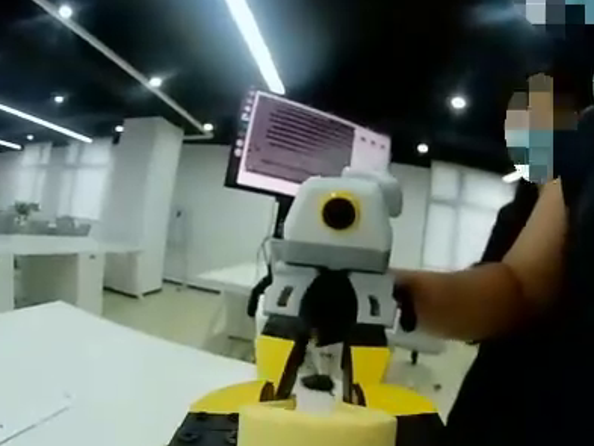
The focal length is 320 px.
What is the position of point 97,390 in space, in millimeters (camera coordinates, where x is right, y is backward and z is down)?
(-461, -548, 369)

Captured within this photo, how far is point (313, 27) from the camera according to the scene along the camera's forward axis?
2505 millimetres

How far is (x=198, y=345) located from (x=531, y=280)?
9.463 feet

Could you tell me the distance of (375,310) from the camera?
200mm

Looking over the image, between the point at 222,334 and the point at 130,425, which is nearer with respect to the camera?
the point at 130,425

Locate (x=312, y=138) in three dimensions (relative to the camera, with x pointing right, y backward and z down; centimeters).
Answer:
(5.0, -104.9, -28.5)

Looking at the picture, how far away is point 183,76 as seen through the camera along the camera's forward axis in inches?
134.88

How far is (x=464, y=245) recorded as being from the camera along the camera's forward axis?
4433 mm

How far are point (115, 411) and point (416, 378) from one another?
8.847ft

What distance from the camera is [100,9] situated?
2.10 metres

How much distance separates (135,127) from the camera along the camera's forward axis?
418.1 centimetres

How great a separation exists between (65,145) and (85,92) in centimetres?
183.9

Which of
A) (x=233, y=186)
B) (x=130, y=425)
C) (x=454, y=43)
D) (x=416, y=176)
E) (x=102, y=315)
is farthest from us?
(x=416, y=176)

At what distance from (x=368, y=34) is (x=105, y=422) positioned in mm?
3077

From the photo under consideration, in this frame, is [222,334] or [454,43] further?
[222,334]

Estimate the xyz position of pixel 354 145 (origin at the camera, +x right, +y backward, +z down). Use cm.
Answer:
(20.6, -112.6, -28.1)

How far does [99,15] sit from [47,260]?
2466 mm

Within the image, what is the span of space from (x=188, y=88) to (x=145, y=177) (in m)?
1.33

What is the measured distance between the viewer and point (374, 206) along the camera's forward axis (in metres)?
0.21

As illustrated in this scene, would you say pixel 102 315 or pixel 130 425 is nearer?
pixel 130 425

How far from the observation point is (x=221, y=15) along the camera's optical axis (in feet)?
7.88

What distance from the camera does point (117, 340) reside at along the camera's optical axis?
85.8 centimetres

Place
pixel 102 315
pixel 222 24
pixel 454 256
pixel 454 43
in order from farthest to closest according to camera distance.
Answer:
1. pixel 454 256
2. pixel 102 315
3. pixel 222 24
4. pixel 454 43
